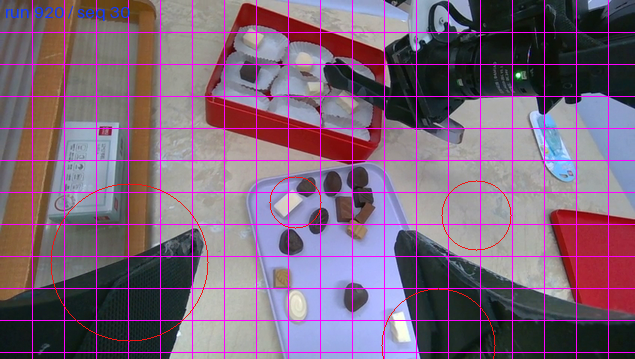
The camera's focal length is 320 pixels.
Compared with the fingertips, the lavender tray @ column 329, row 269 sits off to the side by 1.7 centimetres to the right.
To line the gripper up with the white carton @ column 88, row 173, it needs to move 23.9 centimetres to the left.
